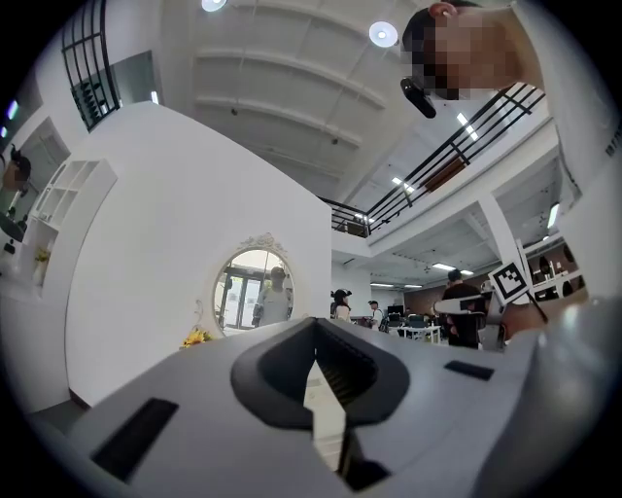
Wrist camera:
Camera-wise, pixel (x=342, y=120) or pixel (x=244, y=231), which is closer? pixel (x=244, y=231)
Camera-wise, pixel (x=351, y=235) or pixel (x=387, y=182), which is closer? pixel (x=351, y=235)
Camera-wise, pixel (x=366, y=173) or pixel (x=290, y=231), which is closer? pixel (x=290, y=231)
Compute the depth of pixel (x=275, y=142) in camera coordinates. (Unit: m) 4.12 meters
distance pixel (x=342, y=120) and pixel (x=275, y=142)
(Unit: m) 2.23 meters
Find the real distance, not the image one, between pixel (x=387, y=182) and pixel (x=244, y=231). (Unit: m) 5.76 meters
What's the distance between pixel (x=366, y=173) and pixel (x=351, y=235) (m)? 2.34 meters
